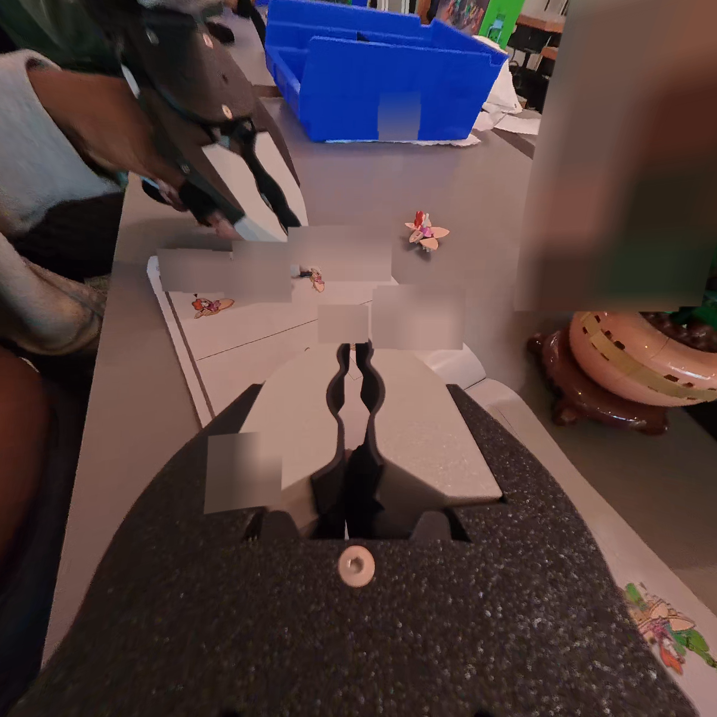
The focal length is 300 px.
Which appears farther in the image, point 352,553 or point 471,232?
point 471,232

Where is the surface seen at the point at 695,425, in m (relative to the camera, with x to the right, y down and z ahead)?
(0.235, 0.047, 0.210)

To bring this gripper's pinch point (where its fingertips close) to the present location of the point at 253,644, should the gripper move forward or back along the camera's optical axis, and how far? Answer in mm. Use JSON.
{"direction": "back", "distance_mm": 102}

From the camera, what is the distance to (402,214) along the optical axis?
33.5 centimetres

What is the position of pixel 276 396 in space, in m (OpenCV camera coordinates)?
(-0.024, 0.011, 0.089)

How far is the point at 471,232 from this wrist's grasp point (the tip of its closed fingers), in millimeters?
259

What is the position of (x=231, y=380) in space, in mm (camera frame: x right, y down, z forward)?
(-79, 14, 188)

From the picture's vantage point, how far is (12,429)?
0.19m

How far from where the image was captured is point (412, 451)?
0.241 ft

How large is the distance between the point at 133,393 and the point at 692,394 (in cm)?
29.7

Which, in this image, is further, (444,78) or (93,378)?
(444,78)

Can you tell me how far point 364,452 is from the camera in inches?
6.71

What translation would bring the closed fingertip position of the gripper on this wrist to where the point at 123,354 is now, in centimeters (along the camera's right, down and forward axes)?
(-14.7, 0.8, 4.7)

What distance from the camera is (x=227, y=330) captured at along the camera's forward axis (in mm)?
210

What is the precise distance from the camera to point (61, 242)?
10.64 inches

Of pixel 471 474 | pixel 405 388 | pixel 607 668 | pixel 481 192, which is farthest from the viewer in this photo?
pixel 481 192

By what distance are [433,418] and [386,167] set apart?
1.380 ft

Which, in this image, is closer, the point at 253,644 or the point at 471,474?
the point at 253,644

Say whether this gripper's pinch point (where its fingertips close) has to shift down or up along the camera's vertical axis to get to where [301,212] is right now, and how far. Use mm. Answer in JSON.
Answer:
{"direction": "up", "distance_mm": 103}

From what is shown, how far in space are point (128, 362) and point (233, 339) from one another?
0.06 meters

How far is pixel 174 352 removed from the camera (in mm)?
195

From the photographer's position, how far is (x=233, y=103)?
0.19 metres

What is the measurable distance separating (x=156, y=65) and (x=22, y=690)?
13.71 inches

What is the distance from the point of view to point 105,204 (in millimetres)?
294

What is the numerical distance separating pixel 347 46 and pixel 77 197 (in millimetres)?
323

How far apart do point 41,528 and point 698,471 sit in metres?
0.41

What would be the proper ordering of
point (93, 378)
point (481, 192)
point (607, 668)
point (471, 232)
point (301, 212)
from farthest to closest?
point (481, 192) > point (471, 232) > point (301, 212) > point (93, 378) > point (607, 668)
